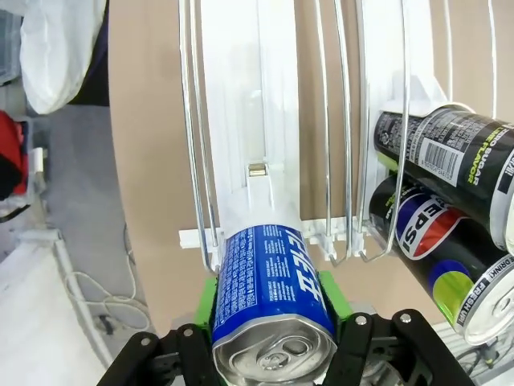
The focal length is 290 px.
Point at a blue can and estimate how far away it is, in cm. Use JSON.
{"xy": [274, 331], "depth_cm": 9.9}
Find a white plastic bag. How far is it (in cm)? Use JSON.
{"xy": [59, 28], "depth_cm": 44.8}
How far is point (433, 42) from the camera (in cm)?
18.7
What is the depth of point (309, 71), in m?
0.196
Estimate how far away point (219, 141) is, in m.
0.209
